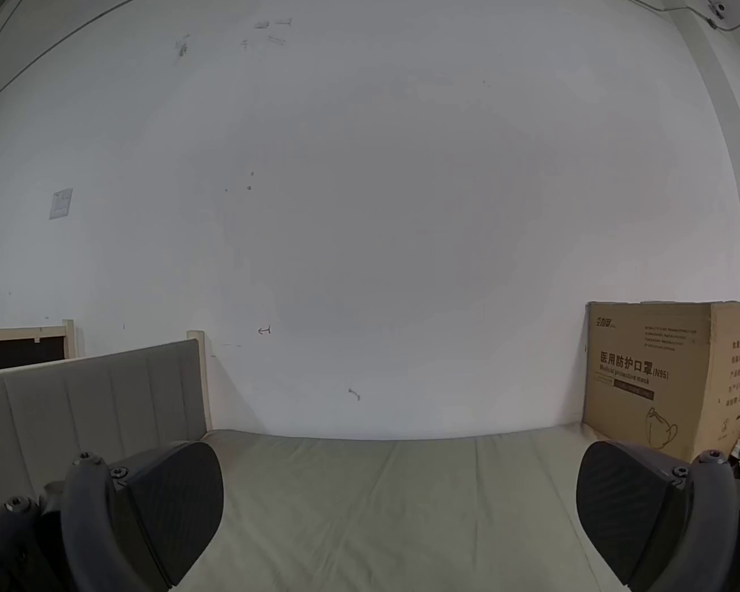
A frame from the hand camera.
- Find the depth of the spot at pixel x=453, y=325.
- 112.3 centimeters
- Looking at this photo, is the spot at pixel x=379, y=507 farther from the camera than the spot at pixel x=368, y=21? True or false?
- false
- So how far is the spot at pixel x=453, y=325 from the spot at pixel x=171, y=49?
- 205.0 centimeters
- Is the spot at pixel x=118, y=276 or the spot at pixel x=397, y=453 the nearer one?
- the spot at pixel x=397, y=453
